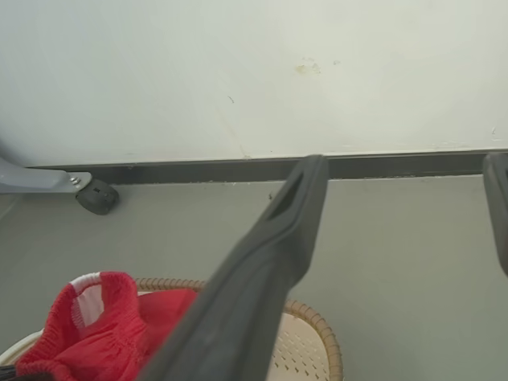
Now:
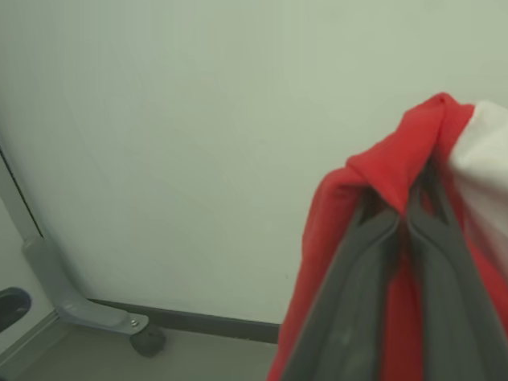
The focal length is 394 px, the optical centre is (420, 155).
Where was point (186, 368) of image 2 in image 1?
[148, 219]
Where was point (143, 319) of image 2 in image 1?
[85, 176]
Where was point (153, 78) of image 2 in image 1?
out of view
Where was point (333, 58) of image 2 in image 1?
out of view
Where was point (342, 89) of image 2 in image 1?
out of view
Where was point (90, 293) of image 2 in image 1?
[25, 161]
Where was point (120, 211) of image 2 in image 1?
[6, 47]
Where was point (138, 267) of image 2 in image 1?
[58, 118]
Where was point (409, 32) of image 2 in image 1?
out of view
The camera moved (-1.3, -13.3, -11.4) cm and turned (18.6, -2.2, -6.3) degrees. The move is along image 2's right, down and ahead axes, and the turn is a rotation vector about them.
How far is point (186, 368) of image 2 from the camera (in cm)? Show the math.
Match in image 1: (148, 219)
Lens distortion: too large to triangulate
Estimated depth ≈ 70.1 cm
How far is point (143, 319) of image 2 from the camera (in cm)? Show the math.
Match in image 1: (85, 176)
Lens distortion: too large to triangulate
Estimated depth ≈ 73.2 cm
